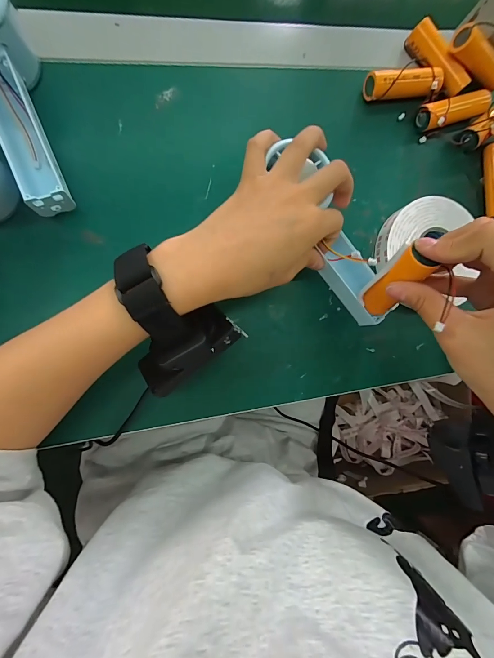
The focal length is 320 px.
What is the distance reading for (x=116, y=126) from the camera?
0.856 ft

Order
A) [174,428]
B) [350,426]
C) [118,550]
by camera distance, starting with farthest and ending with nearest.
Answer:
[350,426] → [174,428] → [118,550]

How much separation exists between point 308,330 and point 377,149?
0.611 feet

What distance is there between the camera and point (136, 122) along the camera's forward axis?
0.867 feet

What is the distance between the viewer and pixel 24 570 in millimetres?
174

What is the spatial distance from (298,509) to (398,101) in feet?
1.24

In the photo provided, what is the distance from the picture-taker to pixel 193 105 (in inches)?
10.81

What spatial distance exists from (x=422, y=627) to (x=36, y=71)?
1.458 feet

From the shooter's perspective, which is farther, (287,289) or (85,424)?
(287,289)

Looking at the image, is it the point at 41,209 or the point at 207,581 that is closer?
the point at 207,581

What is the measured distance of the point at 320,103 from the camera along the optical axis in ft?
0.98

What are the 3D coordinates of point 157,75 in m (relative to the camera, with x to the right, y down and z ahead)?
(-0.075, -0.211, 0.266)

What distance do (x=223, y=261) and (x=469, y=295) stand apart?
0.536 ft

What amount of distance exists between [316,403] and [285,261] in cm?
37.3

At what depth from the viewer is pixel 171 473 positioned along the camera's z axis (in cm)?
29.9

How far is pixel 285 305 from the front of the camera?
282 millimetres

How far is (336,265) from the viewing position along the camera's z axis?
27.2cm

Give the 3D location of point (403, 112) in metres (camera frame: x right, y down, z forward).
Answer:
(0.149, -0.207, 0.305)

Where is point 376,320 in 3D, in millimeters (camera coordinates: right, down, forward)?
(102, -7, 253)

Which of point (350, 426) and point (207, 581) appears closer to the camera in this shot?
point (207, 581)

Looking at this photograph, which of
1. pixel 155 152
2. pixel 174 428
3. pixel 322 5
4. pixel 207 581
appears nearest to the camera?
pixel 207 581

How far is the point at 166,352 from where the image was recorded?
199 mm

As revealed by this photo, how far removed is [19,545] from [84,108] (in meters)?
0.31
